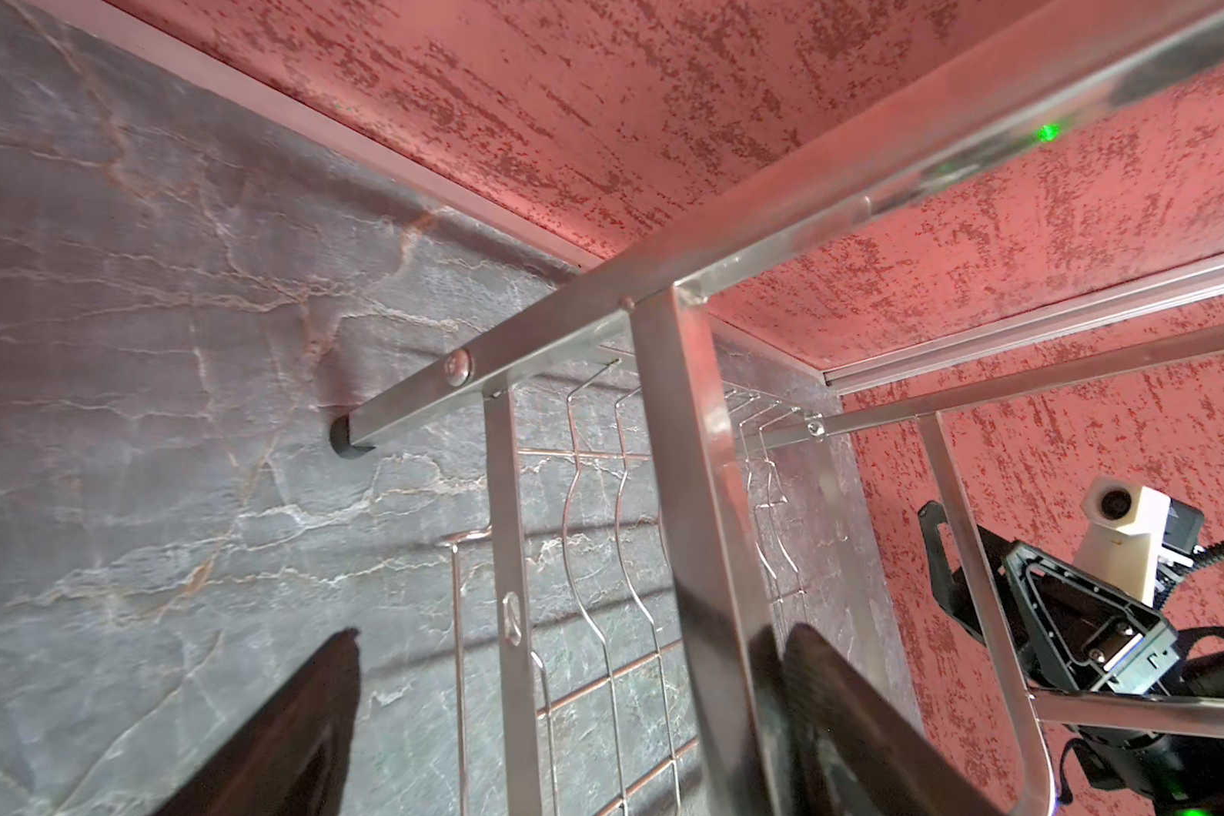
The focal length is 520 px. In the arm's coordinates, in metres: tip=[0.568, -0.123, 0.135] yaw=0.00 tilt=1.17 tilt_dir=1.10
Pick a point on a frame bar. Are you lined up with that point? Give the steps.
Frame bar: pixel (732, 653)
Spot straight below the gripper: (302, 656)
Gap right in the picture ≈ 0.006 m
Gap up in the picture ≈ -0.001 m
Picture right, in the arm's axes = (cos(yaw), sin(yaw)) = (cos(0.00), sin(0.00)) = (1.000, 0.000)
Picture up, in the arm's axes = (-sin(yaw), cos(yaw)) = (0.000, 1.000)
Move = gap right · picture right + gap up · picture up = 0.006 · (1.000, 0.000) + (-0.001) · (0.000, 1.000) = (0.006, -0.001) m
New position = tip + move = (0.568, -0.123) + (0.006, -0.001) = (0.574, -0.124) m
Distance to move = √(0.006² + (-0.001)²) = 0.006 m
Lined up (within 0.02 m)? 0.006 < 0.02, so yes
